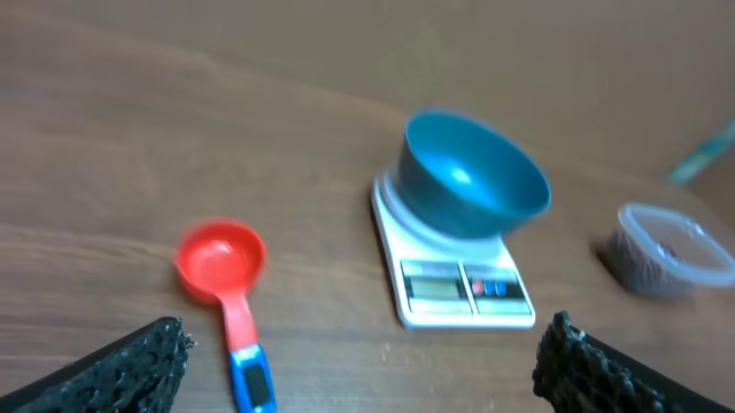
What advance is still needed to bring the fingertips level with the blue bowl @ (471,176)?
Around 37.0cm.
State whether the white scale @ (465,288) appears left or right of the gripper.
Right.
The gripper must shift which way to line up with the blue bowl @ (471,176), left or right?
Right.
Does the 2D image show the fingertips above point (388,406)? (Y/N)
Y.
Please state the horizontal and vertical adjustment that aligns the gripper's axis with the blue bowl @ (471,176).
Right: 12.9cm and down: 10.0cm.
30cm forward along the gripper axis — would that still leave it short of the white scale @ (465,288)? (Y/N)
N.
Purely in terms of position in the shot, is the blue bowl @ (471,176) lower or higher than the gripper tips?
Higher.
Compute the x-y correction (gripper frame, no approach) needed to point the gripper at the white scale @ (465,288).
Right: 9.5cm and down: 16.2cm.
